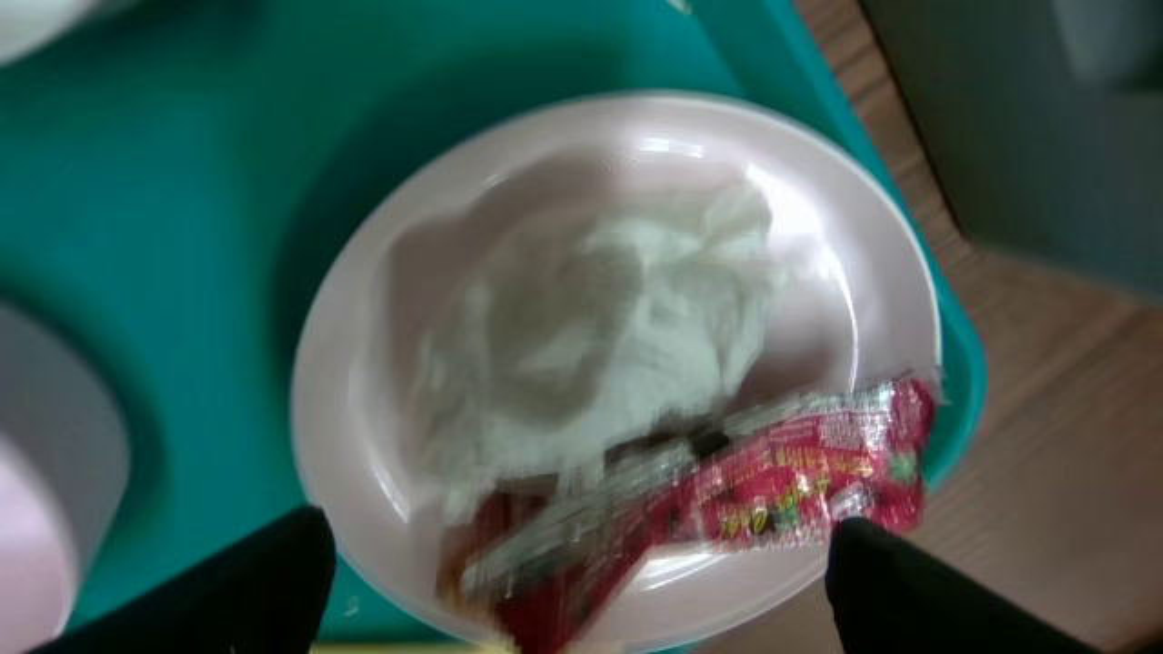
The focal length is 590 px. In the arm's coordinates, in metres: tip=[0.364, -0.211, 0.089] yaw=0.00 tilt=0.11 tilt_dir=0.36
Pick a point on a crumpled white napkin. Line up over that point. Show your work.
Crumpled white napkin: at (600, 346)
Where the gripper would land: (561, 405)
Error right in the image ~ 0.009 m
Error up in the image ~ 0.012 m
Image right, in the arm's axes = (cos(yaw), sin(yaw)) = (cos(0.00), sin(0.00)) = (1.000, 0.000)
Image up, in the arm's axes = (-sin(yaw), cos(yaw)) = (0.000, 1.000)
Move = error right * image right + error up * image up = 0.009 * (1.000, 0.000) + 0.012 * (0.000, 1.000) = (0.009, 0.012) m
Target = tip + move = (0.364, -0.211) + (0.009, 0.012) = (0.373, -0.199) m
Distance to move = sqrt(0.009**2 + 0.012**2) = 0.015 m
Lined up to begin with (within 0.02 m)? 0.015 < 0.02, so yes
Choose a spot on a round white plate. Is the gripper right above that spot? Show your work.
Round white plate: at (364, 436)
Where the gripper would land: (561, 405)
Error right in the image ~ -0.055 m
Error up in the image ~ -0.029 m
Image right, in the arm's axes = (cos(yaw), sin(yaw)) = (cos(0.00), sin(0.00)) = (1.000, 0.000)
Image up, in the arm's axes = (-sin(yaw), cos(yaw)) = (0.000, 1.000)
Move = error right * image right + error up * image up = -0.055 * (1.000, 0.000) + (-0.029) * (0.000, 1.000) = (-0.055, -0.029) m
Target = tip + move = (0.364, -0.211) + (-0.055, -0.029) = (0.309, -0.240) m
Distance to move = sqrt((-0.055)**2 + (-0.029)**2) = 0.062 m
Lined up (within 0.02 m)? 0.062 >= 0.02, so no
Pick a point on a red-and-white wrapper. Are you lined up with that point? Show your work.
Red-and-white wrapper: at (727, 500)
Where the gripper would land: (561, 405)
Error right in the image ~ 0.051 m
Error up in the image ~ -0.049 m
Image right, in the arm's axes = (cos(yaw), sin(yaw)) = (cos(0.00), sin(0.00)) = (1.000, 0.000)
Image up, in the arm's axes = (-sin(yaw), cos(yaw)) = (0.000, 1.000)
Move = error right * image right + error up * image up = 0.051 * (1.000, 0.000) + (-0.049) * (0.000, 1.000) = (0.051, -0.049) m
Target = tip + move = (0.364, -0.211) + (0.051, -0.049) = (0.415, -0.260) m
Distance to move = sqrt(0.051**2 + (-0.049)**2) = 0.071 m
Lined up (within 0.02 m)? 0.071 >= 0.02, so no
